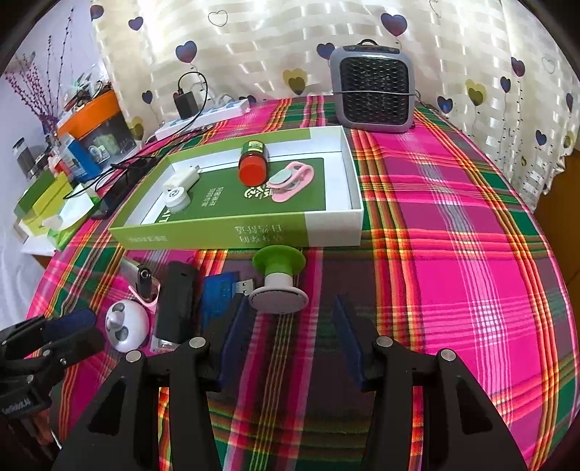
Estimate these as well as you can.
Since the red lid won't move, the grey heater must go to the left in the image to meet it.
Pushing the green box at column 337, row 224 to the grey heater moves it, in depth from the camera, farther
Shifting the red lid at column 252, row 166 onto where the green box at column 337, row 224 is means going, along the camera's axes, 66 millimeters to the right, 62 millimeters down and 62 millimeters back.
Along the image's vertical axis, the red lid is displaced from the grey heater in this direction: down.
